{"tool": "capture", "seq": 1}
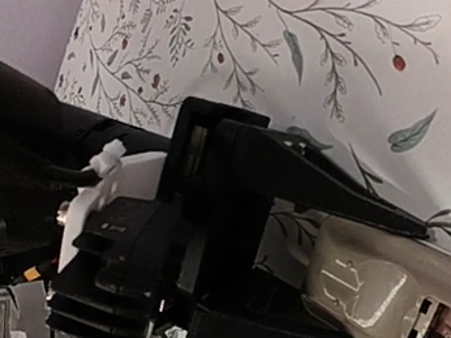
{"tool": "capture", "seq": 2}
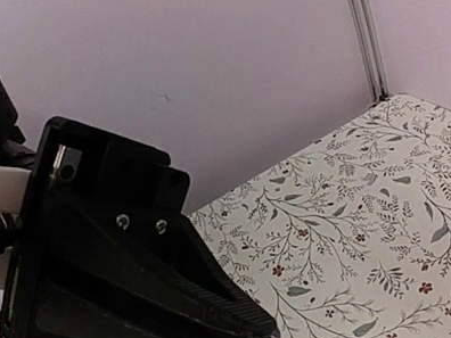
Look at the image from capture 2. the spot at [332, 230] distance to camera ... 21.9 in
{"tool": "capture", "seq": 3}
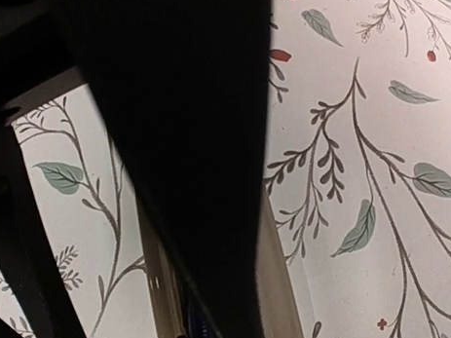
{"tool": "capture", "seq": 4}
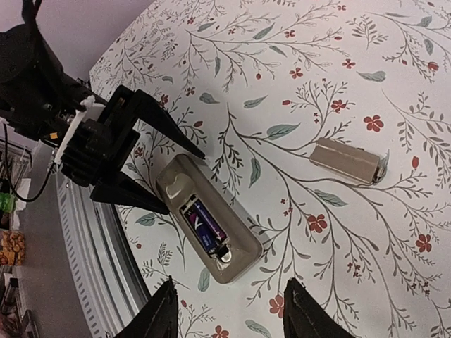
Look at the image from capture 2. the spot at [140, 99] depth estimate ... 26.0 in
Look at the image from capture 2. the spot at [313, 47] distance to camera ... 29.6 in
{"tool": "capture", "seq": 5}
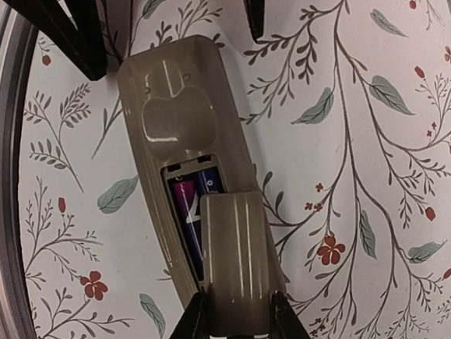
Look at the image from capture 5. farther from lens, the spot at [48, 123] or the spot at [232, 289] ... the spot at [48, 123]
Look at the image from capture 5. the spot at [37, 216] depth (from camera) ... 5.1 in
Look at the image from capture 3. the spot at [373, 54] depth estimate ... 6.1 in
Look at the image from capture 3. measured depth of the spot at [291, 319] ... 4.0 in
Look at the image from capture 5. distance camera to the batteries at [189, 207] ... 4.2 in
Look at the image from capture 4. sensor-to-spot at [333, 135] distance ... 7.4 in
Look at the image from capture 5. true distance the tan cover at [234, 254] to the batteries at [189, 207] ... 1.0 in
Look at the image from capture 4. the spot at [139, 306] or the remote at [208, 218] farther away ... the spot at [139, 306]
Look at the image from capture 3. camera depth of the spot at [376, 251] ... 4.7 in
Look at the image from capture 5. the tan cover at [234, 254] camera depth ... 3.7 in
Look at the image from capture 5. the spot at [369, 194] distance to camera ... 4.8 in
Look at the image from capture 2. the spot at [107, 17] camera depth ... 23.0 in
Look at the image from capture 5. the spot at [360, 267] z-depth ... 4.9 in
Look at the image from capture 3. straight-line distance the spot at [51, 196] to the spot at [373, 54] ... 7.0 in
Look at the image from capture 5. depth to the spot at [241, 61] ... 4.9 in
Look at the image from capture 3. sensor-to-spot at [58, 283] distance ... 2.8 in
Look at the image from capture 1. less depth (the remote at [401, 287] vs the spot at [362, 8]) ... the remote at [401, 287]
